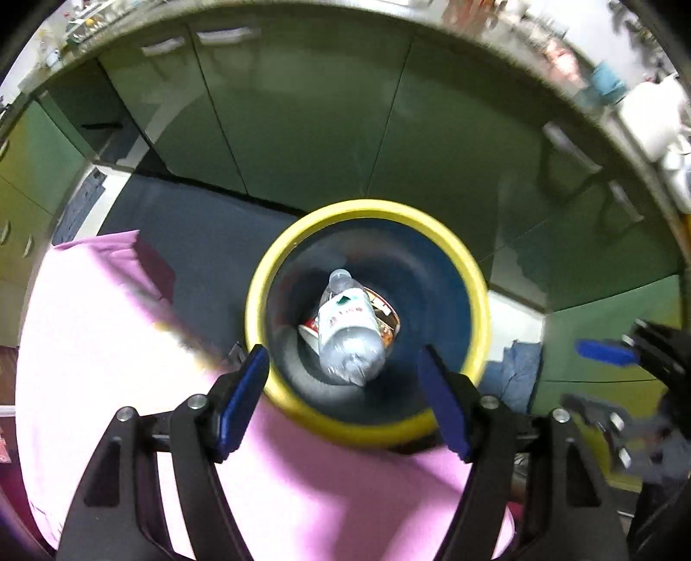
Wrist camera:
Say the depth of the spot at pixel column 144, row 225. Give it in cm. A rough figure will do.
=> The depth is 91 cm.
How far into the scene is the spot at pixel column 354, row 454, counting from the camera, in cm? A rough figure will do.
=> The depth is 18 cm.
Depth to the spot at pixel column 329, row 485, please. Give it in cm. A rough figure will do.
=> 15 cm or so.
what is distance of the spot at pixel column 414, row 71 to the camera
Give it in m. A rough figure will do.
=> The camera is 0.29 m from the spot at pixel column 414, row 71.
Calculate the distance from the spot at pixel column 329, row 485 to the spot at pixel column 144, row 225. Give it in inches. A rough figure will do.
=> I get 48 in.
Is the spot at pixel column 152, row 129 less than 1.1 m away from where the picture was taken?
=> yes
